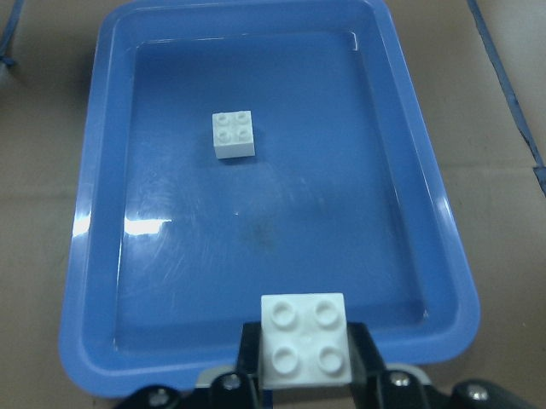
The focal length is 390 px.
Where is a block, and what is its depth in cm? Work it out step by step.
Position in the image: (304, 325)
Endpoints: (302, 294), (307, 386)
Size in the image = √((307 − 302)² + (386 − 294)²) = 92 px
True size ≈ 3.2 cm
Depth = focal length × true size / size in the image = 390 × 3.2 / 92 = 13.6 cm
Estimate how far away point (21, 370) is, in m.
0.26
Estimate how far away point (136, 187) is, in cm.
31.8
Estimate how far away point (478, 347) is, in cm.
26.6
